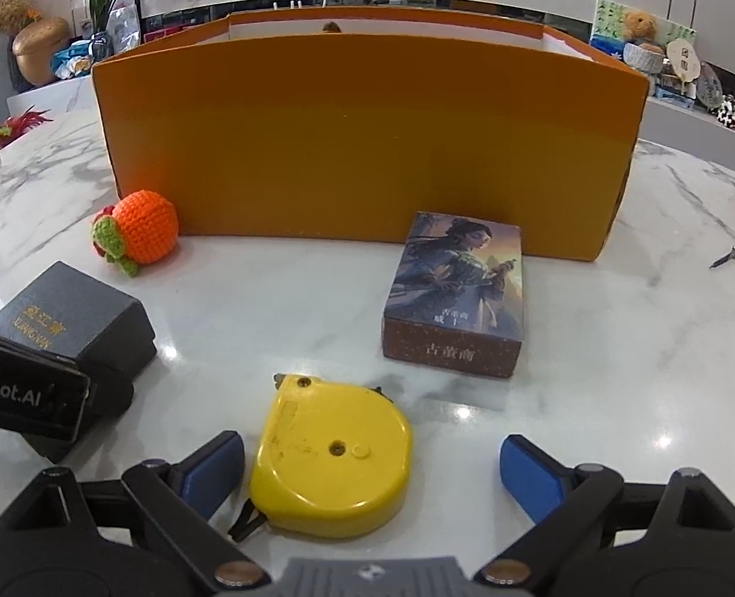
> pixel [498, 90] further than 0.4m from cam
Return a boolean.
false
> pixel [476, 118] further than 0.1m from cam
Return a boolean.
true
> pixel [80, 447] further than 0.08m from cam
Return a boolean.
true
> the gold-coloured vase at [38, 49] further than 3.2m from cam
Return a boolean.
false
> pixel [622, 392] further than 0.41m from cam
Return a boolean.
false
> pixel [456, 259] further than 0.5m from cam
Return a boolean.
false
